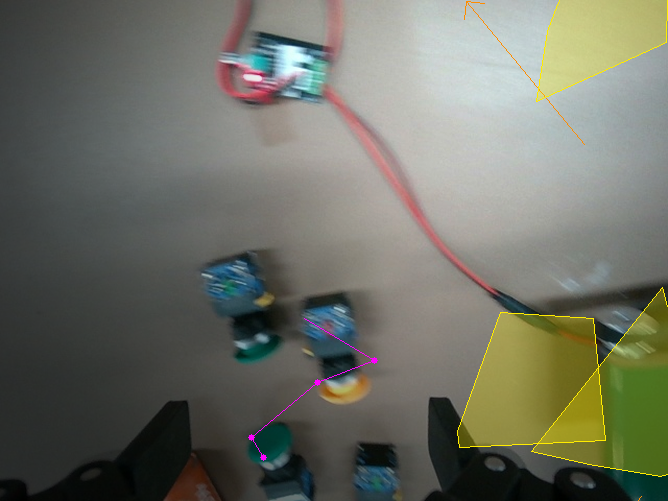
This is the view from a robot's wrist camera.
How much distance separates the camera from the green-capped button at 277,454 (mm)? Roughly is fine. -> 323
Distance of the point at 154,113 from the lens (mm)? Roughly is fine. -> 280
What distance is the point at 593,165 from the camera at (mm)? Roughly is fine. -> 274
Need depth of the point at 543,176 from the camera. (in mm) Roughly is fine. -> 278
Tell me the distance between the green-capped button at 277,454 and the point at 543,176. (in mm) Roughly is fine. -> 291
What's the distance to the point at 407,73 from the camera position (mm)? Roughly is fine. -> 264
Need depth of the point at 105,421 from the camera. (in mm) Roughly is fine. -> 362
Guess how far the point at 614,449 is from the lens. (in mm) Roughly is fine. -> 266
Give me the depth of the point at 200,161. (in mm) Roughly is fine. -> 288
